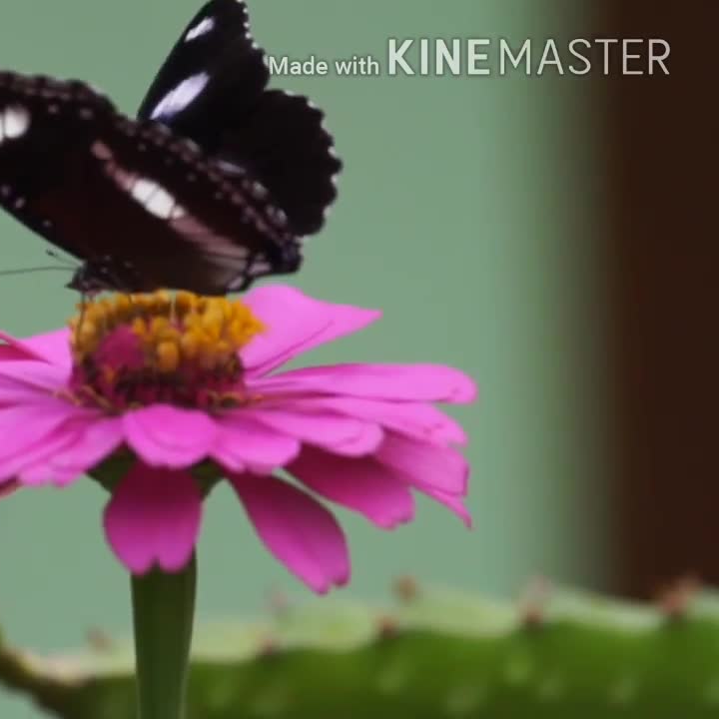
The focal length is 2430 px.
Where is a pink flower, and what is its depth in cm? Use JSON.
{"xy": [167, 428], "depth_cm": 23.2}
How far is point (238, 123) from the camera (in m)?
0.290
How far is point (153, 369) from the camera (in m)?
0.256
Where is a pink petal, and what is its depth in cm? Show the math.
Pixel: (375, 382)
Endpoints: (250, 382), (472, 385)
Size in pixels = sqrt((472 - 250)^2 + (385 - 382)^2) = 222 px
Physical size ≈ 2.3 cm
Distance from the camera = focal length * physical size / size in pixels = 2430 * 2.3 / 222 = 25.2 cm
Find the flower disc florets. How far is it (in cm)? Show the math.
Pixel: (160, 351)
Endpoints: (72, 356), (262, 328)
Size in pixels = sqrt((262 - 72)^2 + (356 - 328)^2) = 192 px
Physical size ≈ 2.0 cm
Distance from the camera = focal length * physical size / size in pixels = 2430 * 2.0 / 192 = 25.3 cm
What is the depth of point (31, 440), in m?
0.232
